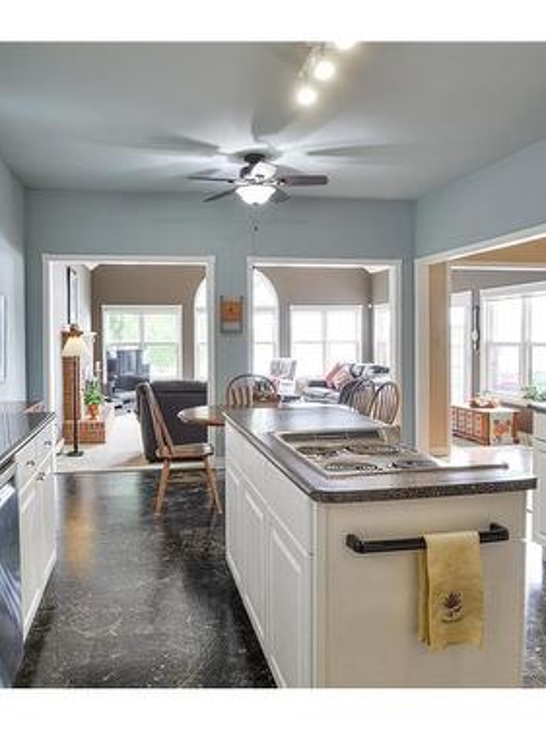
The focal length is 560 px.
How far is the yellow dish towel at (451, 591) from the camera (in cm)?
155.6
